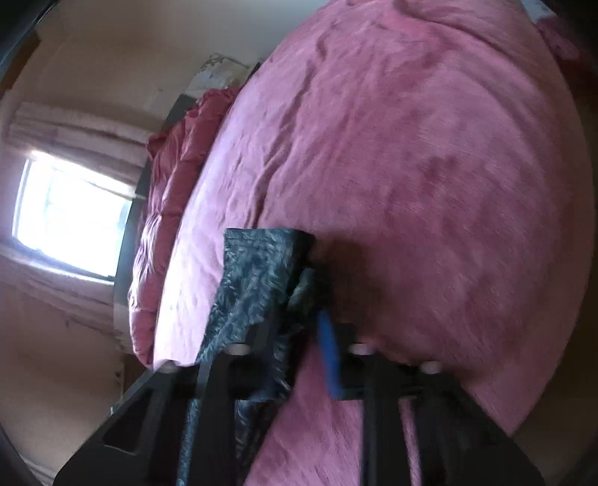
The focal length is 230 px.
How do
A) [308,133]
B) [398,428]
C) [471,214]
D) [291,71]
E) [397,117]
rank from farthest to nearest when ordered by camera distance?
[291,71] > [308,133] > [397,117] > [471,214] > [398,428]

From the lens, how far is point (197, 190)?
0.725m

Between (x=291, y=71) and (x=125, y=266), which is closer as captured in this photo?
(x=291, y=71)

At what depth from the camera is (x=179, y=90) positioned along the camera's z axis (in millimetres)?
1463

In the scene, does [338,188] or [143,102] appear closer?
[338,188]

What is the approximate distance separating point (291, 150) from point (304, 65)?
0.578ft

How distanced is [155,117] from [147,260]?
131.7cm

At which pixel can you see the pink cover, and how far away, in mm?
[429, 168], 85 mm

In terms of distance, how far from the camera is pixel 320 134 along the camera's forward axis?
0.550 ft

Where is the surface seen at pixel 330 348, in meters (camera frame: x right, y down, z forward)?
(0.012, 0.037, 0.080)

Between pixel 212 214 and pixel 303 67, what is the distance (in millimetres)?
287

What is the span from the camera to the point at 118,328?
60.83 inches

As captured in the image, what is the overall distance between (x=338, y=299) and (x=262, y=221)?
12.0 cm

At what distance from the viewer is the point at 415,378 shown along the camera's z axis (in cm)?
6.3

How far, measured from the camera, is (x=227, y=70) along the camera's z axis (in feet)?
4.910

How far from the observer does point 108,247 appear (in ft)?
5.138

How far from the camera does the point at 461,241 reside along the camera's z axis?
0.068 metres

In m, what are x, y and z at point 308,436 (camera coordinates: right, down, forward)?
(0.005, 0.098, 0.092)

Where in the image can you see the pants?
(258, 269)
